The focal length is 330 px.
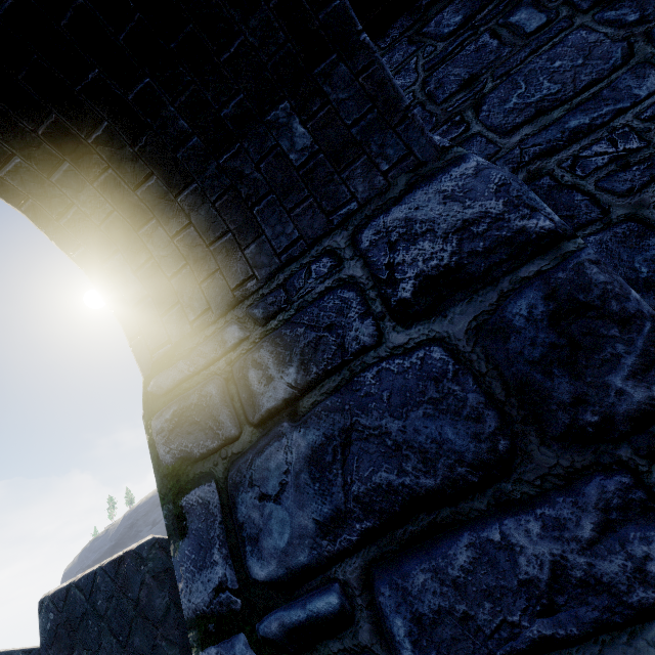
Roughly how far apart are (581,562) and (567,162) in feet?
10.1

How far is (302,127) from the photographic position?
175 cm

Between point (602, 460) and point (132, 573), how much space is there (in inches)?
115

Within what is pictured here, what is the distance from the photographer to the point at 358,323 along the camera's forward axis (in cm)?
152

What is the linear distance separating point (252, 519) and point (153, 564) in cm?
138

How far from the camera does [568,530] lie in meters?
1.06

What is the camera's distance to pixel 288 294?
172 centimetres

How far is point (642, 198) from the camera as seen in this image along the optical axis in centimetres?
255

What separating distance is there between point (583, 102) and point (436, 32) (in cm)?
187

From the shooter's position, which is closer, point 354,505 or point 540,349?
point 540,349

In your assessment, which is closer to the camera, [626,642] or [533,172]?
[626,642]

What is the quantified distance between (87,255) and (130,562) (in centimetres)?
217

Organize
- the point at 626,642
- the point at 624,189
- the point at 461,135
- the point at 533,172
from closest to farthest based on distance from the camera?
the point at 626,642, the point at 624,189, the point at 533,172, the point at 461,135

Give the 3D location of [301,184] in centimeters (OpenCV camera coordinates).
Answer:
(-14, -78, 179)

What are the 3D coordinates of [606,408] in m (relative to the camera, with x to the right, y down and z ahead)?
(0.93, 0.27, 1.09)

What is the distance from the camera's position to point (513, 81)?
3.18 metres

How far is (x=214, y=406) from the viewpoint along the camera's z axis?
175cm

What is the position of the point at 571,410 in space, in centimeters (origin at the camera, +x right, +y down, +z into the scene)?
(84, 29, 113)

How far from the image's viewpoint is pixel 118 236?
204 centimetres

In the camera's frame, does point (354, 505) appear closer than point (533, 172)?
Yes

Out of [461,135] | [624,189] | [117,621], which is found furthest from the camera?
[461,135]

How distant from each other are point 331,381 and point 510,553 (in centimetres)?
89

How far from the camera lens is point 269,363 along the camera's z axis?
167 centimetres
